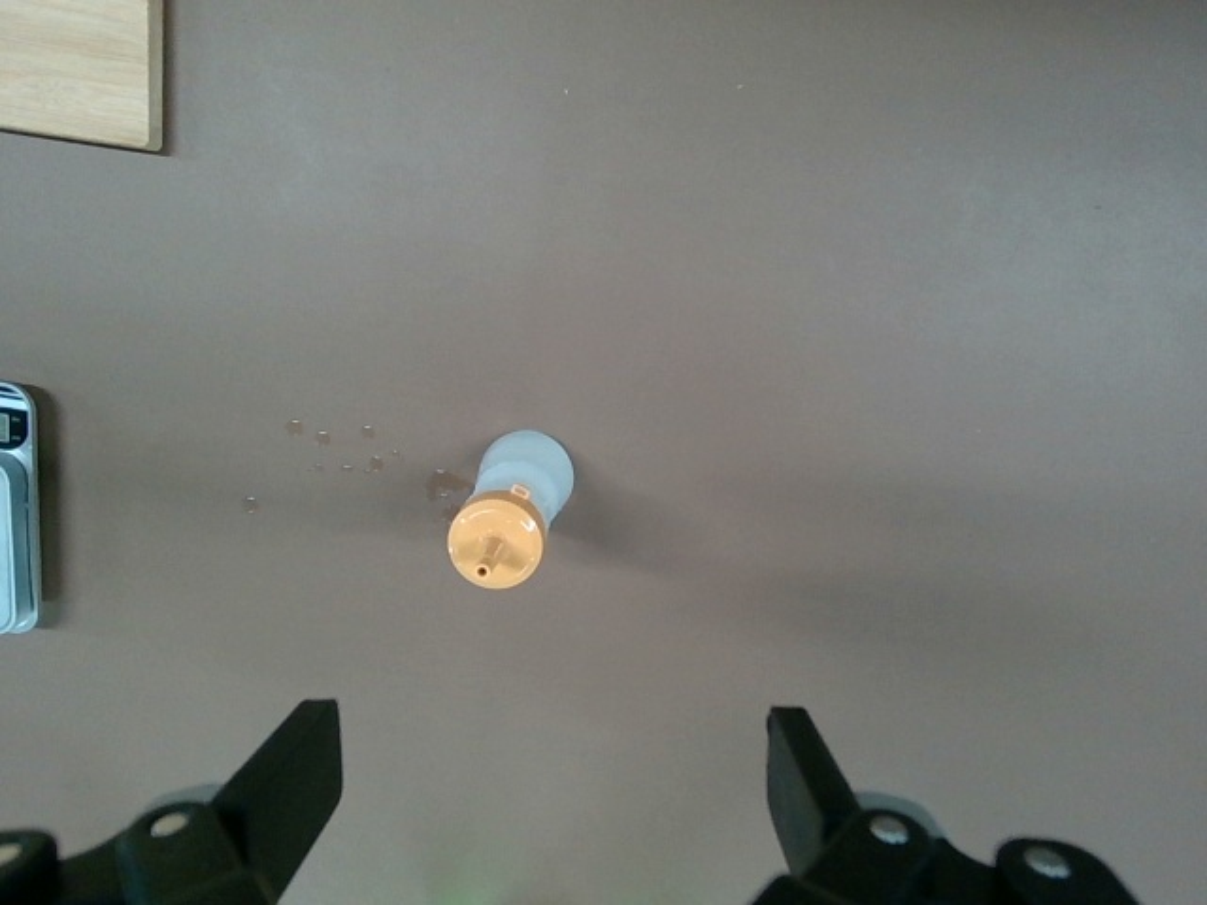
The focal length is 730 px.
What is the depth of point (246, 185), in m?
0.518
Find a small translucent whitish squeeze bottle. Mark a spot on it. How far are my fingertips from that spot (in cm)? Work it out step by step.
Where the fingertips would meet: pixel (560, 721), depth: about 16.4 cm
Small translucent whitish squeeze bottle: pixel (525, 476), depth: about 45.7 cm
Ahead = object depth - fingertip depth = 45.7 - 16.4 = 29.3 cm
Right of the fingertips: about -4.1 cm
Down from the fingertips: about -4.7 cm
Distance = sqrt(ahead^2 + right^2 + down^2) = sqrt(29.3^2 + (-4.1)^2 + (-4.7)^2) = 30.0 cm
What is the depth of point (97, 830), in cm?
64.9
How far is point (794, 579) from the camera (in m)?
0.573
